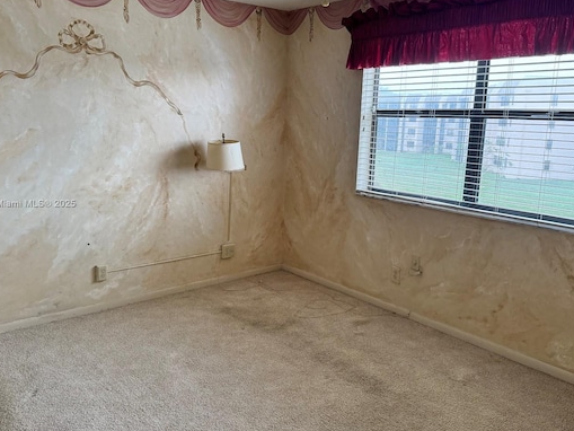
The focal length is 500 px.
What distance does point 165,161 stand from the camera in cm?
371

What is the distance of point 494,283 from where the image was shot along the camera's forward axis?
306cm

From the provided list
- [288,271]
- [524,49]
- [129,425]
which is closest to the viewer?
[129,425]

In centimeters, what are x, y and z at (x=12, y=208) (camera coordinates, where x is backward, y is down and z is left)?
(-313, -5, 169)

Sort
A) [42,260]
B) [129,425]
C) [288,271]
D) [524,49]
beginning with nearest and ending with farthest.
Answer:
[129,425] < [524,49] < [42,260] < [288,271]

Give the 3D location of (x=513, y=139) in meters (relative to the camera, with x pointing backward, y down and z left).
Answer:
(-2.90, -0.44, -1.32)

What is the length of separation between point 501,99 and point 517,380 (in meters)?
1.59

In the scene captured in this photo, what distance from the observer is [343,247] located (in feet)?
13.2

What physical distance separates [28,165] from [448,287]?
9.14 ft

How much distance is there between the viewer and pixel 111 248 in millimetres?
3578

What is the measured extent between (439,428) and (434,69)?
2.15 metres

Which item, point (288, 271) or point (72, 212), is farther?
point (288, 271)

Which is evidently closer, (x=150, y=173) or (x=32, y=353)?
(x=32, y=353)

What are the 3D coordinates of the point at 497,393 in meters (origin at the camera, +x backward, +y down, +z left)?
(-2.63, 0.92, -1.10)

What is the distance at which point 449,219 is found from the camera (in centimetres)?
324

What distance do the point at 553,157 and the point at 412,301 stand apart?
1362mm

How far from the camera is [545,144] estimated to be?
2761 millimetres

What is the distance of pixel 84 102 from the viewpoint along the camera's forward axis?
10.7 ft

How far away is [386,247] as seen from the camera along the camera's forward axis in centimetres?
368

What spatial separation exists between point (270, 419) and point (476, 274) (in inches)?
62.9

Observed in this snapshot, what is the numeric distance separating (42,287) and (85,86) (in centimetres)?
134

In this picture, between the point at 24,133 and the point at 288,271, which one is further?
the point at 288,271

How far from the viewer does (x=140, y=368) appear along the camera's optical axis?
9.15 ft
